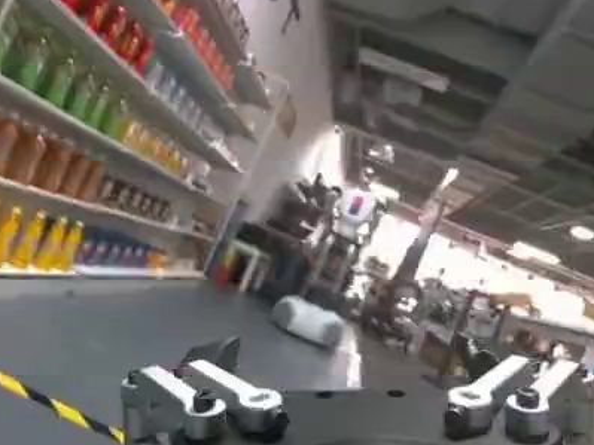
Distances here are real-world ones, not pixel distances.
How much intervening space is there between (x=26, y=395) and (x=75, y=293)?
1.332 metres

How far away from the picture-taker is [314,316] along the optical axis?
4148 mm

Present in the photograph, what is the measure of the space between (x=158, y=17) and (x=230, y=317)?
7.495 ft

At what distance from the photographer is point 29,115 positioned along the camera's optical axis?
1.902 meters

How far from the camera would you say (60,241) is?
2214 mm

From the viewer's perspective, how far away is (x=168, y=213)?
11.404ft

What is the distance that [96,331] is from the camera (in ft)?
7.072

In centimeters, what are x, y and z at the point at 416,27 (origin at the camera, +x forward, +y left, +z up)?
(542.5, -132.8, 216.4)

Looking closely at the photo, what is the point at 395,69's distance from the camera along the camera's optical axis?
5956mm

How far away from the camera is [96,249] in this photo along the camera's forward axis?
268.6 cm

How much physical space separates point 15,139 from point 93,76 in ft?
1.391

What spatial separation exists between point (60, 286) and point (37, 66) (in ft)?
3.700

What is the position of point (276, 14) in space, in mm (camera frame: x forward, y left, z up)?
(4448, 181, 1860)

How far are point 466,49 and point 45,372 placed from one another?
5033 mm

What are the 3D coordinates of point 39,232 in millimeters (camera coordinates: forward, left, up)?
(2081, 1052, -44)

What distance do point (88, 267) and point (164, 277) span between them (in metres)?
1.106

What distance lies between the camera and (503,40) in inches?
199.13

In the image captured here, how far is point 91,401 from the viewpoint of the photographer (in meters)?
1.455
